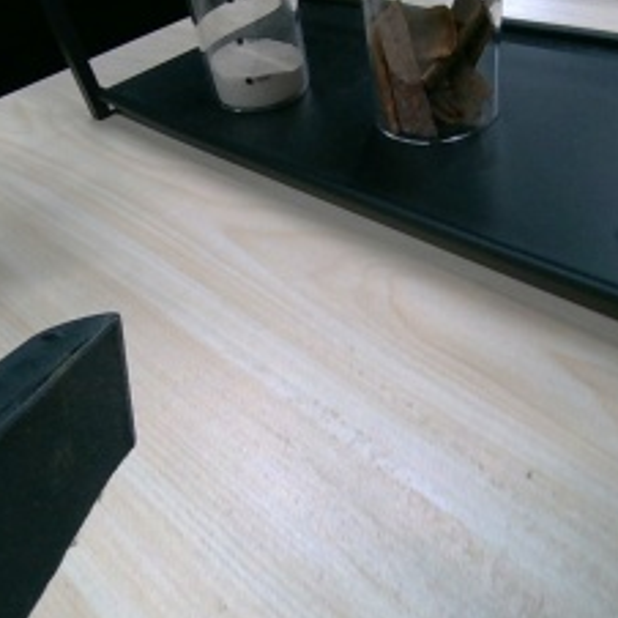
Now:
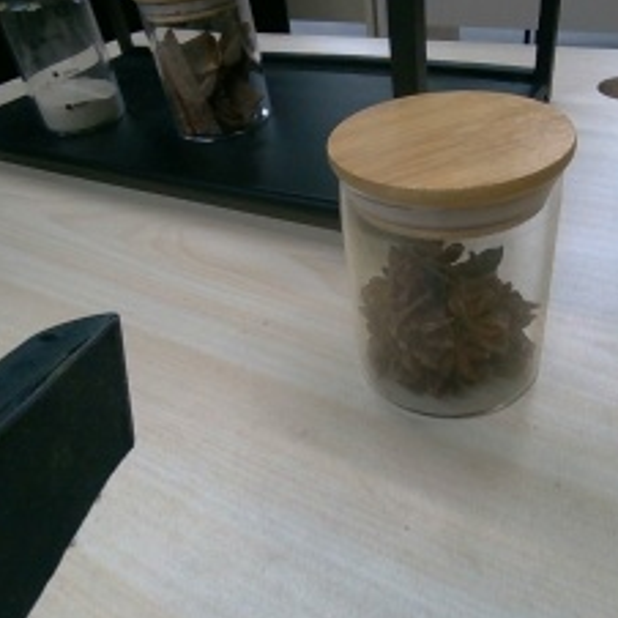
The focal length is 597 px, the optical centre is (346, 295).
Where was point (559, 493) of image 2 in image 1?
out of view
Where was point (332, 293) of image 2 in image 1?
out of view
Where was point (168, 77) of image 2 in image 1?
[382, 59]
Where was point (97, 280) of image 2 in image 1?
[286, 345]
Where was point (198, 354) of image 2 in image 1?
[434, 512]
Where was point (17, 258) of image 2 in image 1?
[187, 288]
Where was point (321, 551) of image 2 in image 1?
out of view
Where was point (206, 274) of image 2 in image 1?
[431, 363]
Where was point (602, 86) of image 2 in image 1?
out of view
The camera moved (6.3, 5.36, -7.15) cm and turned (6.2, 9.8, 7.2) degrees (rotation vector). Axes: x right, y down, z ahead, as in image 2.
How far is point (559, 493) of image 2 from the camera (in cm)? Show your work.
Same point in image 1: out of view, so can't triangulate
Estimated depth ≈ 16.9 cm
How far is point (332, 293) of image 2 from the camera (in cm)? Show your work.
Same point in image 1: out of view, so can't triangulate
Estimated depth ≈ 25.2 cm
